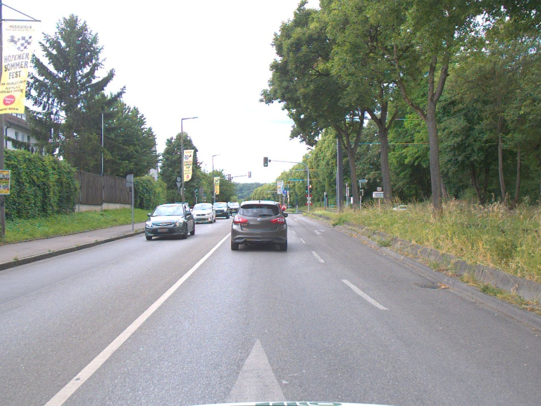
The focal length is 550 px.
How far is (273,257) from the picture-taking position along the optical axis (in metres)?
14.8

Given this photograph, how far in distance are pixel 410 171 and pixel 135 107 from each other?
100.0 ft

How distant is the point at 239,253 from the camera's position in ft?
52.1

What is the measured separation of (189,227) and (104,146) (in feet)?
72.9

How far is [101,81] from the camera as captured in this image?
1667 inches

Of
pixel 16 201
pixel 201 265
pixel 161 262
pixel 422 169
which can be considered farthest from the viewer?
pixel 422 169

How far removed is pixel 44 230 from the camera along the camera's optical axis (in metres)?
24.0

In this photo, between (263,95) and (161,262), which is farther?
(263,95)

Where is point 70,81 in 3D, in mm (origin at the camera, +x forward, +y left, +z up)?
(41727, 15304, 8858)

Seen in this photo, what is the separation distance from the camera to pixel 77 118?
4378 cm

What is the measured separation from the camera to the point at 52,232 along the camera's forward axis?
23.7m

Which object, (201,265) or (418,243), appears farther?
(418,243)

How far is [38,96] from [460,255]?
37272mm

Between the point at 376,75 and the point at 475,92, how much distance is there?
71.6 ft

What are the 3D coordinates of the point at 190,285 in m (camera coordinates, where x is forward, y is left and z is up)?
(9.82, 1.43, -1.41)

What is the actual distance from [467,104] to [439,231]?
98.3 feet

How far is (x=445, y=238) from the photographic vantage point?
45.4 feet

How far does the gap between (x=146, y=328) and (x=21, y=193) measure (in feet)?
68.1

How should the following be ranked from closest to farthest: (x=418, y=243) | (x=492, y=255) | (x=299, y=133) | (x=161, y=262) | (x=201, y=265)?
(x=492, y=255)
(x=201, y=265)
(x=161, y=262)
(x=418, y=243)
(x=299, y=133)

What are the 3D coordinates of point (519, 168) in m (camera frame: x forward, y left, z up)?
(39.47, -18.00, 2.36)

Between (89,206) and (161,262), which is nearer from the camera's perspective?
(161,262)

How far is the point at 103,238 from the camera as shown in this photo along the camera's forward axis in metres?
23.6

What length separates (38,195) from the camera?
2659cm
